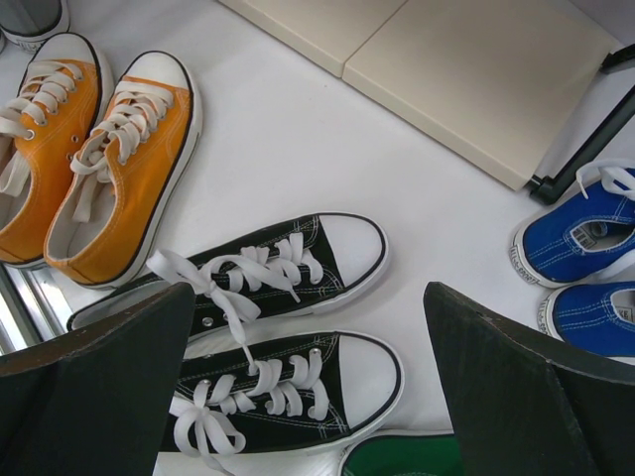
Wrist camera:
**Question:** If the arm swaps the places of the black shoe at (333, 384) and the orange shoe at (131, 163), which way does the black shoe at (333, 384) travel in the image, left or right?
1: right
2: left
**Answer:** 2: left

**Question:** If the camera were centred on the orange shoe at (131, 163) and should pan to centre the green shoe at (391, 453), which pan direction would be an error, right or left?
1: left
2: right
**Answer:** 1: left

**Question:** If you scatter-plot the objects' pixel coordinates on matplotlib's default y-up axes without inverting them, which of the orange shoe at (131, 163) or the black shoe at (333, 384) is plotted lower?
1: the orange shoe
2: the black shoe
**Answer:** 1: the orange shoe

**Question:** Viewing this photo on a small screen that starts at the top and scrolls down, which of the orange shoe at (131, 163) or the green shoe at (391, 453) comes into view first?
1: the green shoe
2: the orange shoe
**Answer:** 2: the orange shoe

